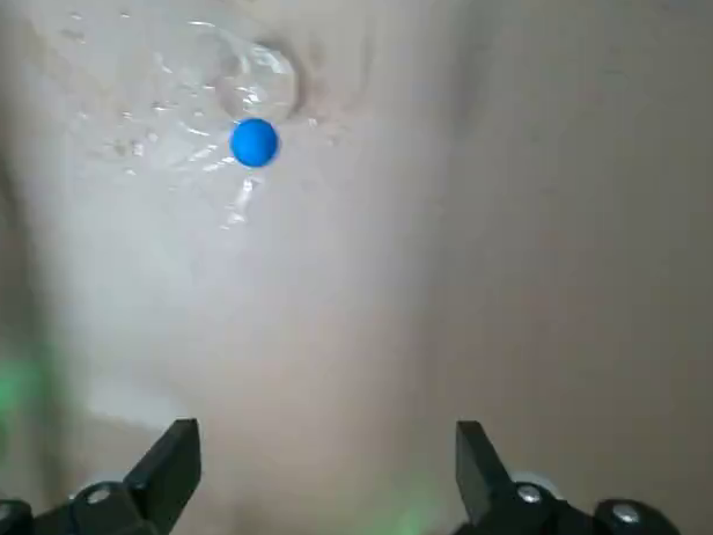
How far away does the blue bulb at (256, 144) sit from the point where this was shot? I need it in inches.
13.7 inches.
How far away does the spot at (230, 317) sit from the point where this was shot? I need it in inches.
23.8 inches.
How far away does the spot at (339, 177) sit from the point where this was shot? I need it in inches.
20.0 inches.
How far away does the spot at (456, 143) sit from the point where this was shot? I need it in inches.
18.3 inches.
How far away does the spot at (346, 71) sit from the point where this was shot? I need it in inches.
18.5 inches.
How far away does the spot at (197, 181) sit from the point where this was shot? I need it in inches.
21.8 inches.
